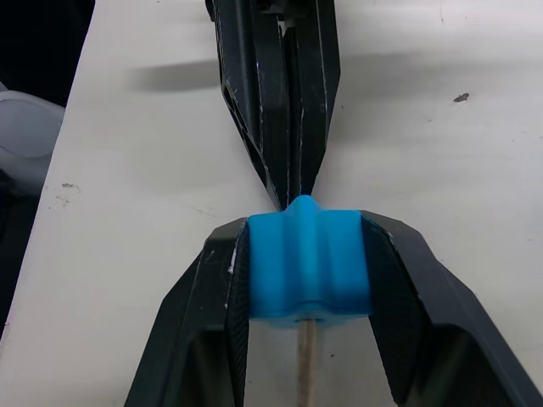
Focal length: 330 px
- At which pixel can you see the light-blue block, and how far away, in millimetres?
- (x=309, y=263), 77 mm
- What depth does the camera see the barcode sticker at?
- I can't tell, because I don't see any barcode sticker.
